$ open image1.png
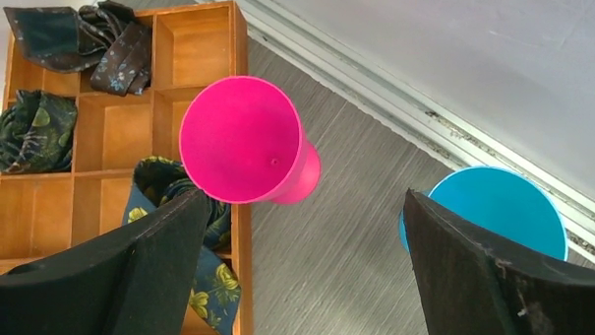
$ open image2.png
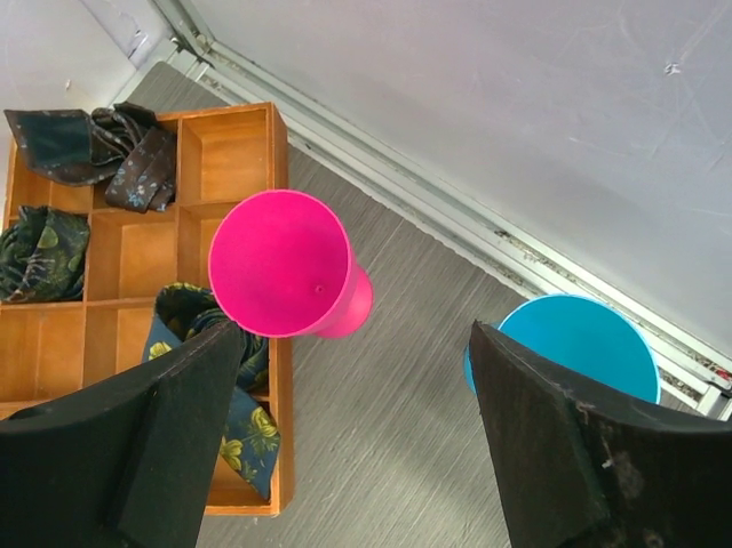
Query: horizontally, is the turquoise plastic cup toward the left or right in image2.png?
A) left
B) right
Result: B
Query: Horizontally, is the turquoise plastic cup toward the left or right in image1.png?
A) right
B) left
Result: A
